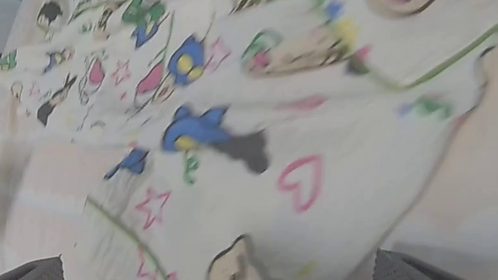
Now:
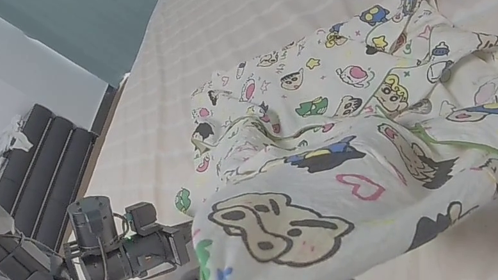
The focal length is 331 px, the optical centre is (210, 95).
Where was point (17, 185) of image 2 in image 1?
out of view
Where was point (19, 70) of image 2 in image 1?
out of view
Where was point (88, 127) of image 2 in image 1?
hidden
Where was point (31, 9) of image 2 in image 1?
out of view
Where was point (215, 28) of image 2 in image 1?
out of view
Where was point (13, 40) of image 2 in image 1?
out of view
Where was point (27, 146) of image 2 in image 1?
out of view
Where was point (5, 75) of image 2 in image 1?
out of view
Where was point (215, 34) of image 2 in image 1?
out of view
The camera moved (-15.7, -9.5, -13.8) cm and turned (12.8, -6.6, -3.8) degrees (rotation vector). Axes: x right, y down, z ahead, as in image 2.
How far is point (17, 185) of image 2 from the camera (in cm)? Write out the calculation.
Match in image 1: out of view, so can't triangulate
Estimated depth ≈ 199.7 cm
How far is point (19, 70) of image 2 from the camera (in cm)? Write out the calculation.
Match in image 1: out of view, so can't triangulate
Estimated depth ≈ 231.3 cm
